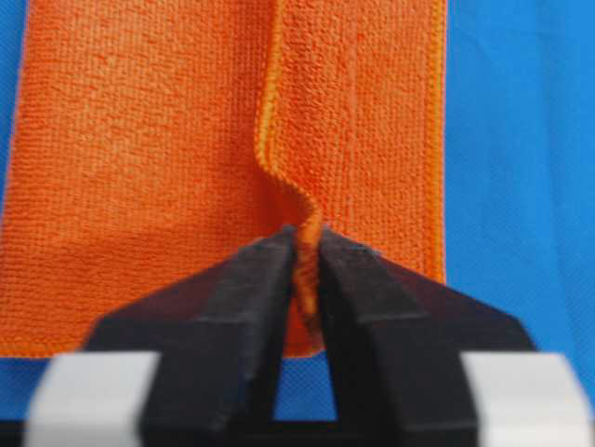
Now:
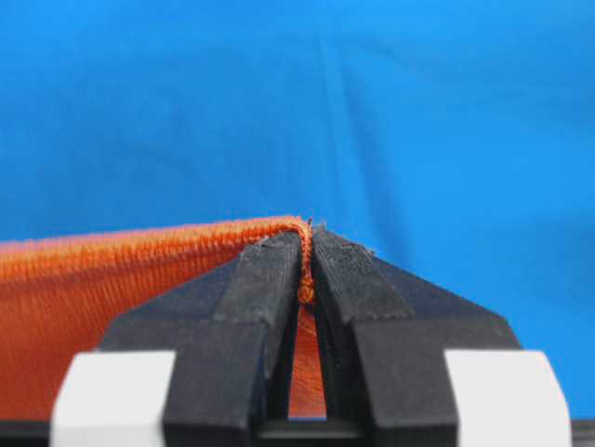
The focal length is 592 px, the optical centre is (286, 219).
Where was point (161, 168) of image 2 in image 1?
out of view
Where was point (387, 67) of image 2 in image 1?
out of view
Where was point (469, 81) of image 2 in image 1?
out of view
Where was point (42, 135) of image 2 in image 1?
out of view
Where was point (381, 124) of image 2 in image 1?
out of view
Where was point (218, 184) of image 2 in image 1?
out of view
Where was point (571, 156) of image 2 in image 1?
out of view
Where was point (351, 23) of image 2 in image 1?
out of view
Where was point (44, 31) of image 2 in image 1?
out of view
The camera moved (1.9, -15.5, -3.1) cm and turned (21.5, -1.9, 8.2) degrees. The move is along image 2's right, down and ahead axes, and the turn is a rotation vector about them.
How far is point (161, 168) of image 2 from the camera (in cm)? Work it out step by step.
In image 1: out of view, so can't triangulate
Estimated depth: about 35.9 cm
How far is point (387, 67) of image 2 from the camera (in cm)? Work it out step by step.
In image 1: out of view, so can't triangulate
Estimated depth: about 39.0 cm
